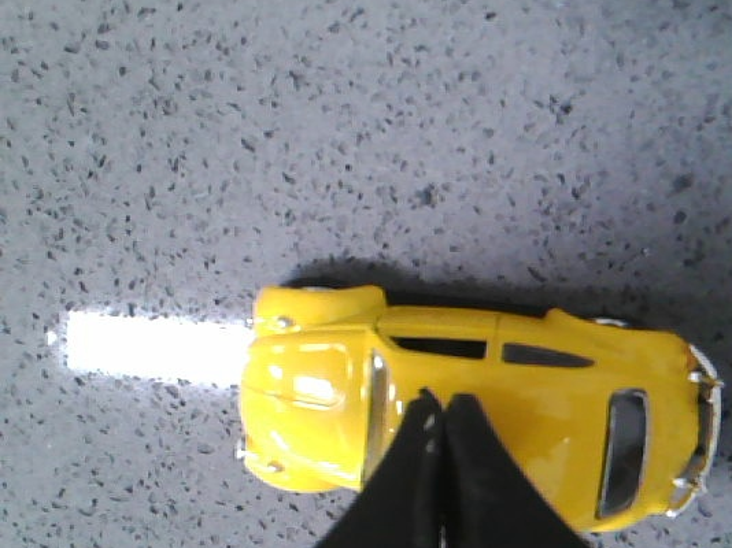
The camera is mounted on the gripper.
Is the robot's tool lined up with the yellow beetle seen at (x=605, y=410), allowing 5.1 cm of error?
yes
